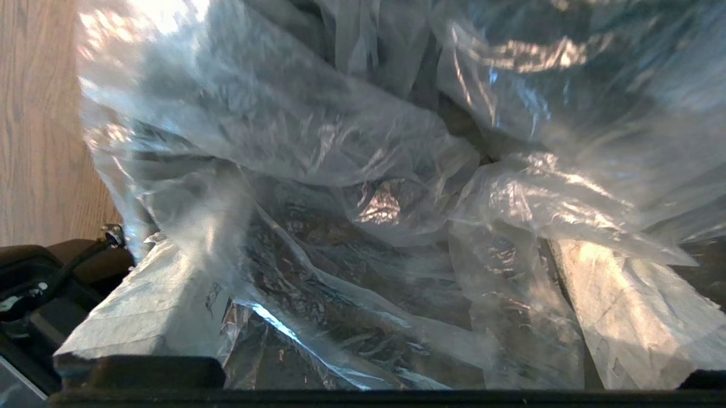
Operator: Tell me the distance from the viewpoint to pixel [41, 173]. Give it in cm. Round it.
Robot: 61 centimetres.
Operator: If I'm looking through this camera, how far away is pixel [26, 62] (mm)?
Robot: 539 millimetres.
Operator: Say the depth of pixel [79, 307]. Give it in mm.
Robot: 328 millimetres.
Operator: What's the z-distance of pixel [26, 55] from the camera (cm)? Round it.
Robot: 54 centimetres.
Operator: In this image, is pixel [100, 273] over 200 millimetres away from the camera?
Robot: Yes.
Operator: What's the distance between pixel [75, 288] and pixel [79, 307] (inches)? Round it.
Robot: 1 inch.
